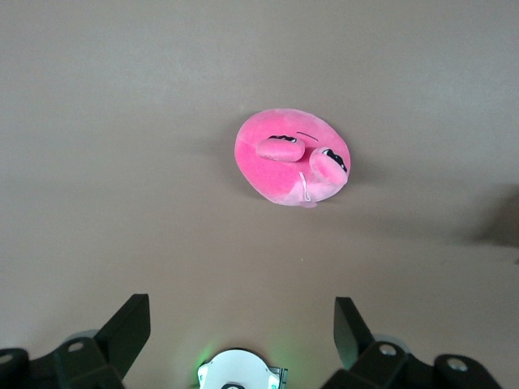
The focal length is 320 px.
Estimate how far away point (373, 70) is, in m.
0.517
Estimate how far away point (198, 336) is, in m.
0.691
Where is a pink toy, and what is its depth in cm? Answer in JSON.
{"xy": [292, 157], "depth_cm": 39.2}
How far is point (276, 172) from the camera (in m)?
0.444
